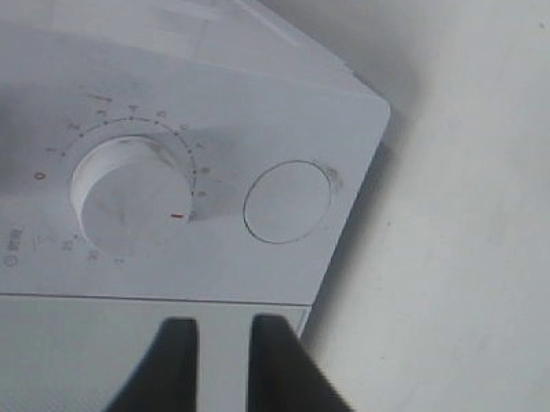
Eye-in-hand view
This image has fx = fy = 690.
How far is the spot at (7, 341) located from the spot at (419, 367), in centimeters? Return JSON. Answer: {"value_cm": 14.7}
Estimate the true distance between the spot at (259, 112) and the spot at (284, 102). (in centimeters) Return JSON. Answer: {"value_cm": 1.0}
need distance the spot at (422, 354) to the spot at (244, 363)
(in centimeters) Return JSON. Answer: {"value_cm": 7.7}
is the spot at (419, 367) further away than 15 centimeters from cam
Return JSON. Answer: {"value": true}
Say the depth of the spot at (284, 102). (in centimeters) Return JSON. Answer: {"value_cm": 23.7}
